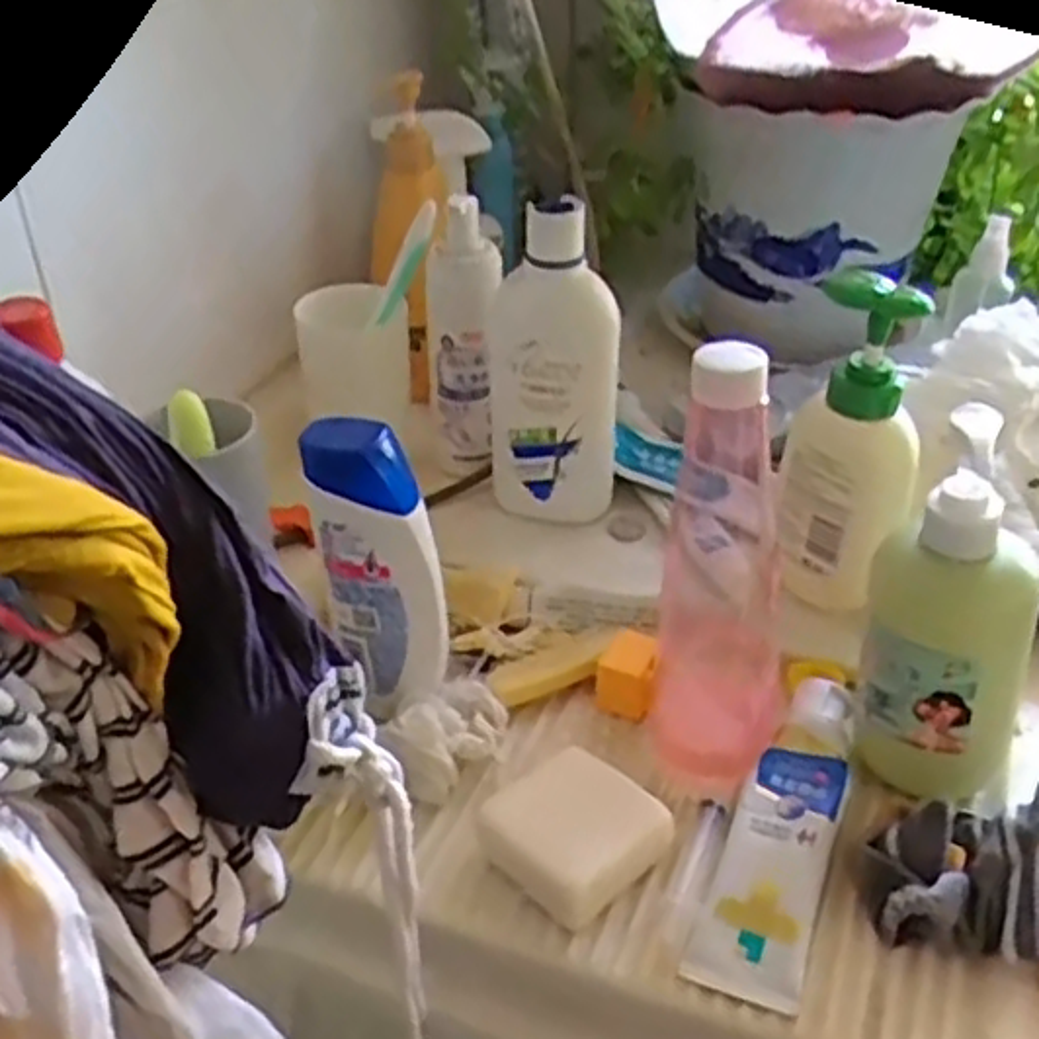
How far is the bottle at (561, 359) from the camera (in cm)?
63.3
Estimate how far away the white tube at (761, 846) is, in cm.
48.9
